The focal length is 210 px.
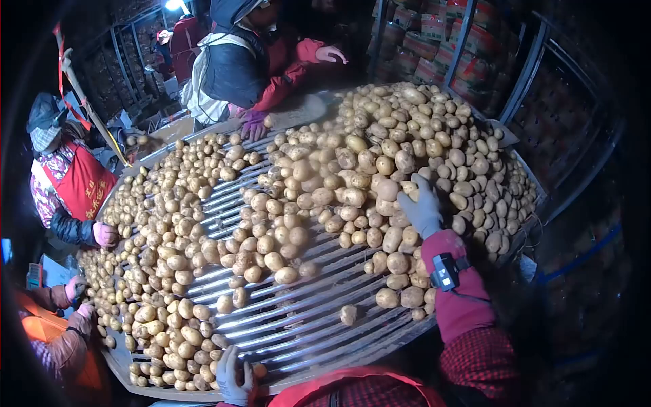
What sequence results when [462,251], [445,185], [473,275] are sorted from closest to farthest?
[473,275]
[462,251]
[445,185]

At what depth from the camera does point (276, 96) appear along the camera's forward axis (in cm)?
69.2

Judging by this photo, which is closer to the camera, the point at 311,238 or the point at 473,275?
the point at 473,275

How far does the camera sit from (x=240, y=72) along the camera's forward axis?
1.820 feet

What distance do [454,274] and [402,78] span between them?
196.4cm

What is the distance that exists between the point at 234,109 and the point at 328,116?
0.40 meters

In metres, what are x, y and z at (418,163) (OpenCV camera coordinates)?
(0.274, -0.119, 0.531)

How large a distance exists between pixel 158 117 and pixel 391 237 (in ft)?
8.40

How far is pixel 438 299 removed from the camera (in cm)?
32.6

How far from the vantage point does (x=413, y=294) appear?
445 millimetres

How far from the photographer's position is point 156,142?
92.9 cm

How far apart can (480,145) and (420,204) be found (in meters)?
0.42

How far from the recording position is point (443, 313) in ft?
0.97

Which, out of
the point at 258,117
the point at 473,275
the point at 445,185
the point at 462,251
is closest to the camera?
the point at 473,275

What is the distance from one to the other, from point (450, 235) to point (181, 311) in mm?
668

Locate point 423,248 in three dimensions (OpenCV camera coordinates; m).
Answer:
(0.214, 0.087, 0.388)

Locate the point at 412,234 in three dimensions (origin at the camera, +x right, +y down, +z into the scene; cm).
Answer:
(23.3, 7.0, 49.0)

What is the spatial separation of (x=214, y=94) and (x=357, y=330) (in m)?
0.91

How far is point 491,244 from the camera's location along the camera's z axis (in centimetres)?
44.8

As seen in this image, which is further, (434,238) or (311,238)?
(311,238)

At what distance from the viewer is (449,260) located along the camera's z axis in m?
0.33

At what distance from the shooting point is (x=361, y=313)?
18.11 inches
